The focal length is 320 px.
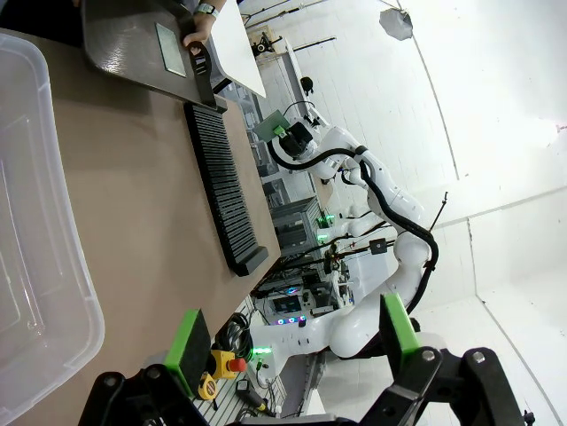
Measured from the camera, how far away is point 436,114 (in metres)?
3.70

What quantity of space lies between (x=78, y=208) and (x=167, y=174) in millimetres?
257

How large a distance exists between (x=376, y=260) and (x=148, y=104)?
2.20 m

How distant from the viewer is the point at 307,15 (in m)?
3.75

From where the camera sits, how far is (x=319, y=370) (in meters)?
3.92

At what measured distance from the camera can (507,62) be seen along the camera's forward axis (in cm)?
323.6

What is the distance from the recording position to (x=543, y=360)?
2245 millimetres

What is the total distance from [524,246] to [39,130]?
5.16 m

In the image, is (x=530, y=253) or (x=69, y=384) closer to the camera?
(x=69, y=384)

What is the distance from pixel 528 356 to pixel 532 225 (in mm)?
2069

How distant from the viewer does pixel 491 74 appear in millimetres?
3357

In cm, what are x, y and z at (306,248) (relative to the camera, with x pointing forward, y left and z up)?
(272.4, -19.7, -25.8)

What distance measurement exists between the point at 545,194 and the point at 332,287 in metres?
3.54

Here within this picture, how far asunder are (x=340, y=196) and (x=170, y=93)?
11.362 ft

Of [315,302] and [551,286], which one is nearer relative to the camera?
[315,302]

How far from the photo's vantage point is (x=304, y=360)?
3895 millimetres

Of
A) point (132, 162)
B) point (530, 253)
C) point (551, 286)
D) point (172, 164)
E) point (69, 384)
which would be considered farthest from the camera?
point (530, 253)

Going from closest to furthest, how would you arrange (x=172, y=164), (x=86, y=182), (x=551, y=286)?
(x=86, y=182) → (x=172, y=164) → (x=551, y=286)

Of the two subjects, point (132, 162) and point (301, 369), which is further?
point (301, 369)

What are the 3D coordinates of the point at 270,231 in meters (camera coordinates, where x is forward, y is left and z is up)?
(1.156, 0.048, -0.048)

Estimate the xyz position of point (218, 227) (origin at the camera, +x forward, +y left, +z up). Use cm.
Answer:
(77.8, 16.1, -2.4)

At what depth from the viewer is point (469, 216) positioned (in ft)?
12.82

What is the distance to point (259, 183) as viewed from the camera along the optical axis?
1.15m
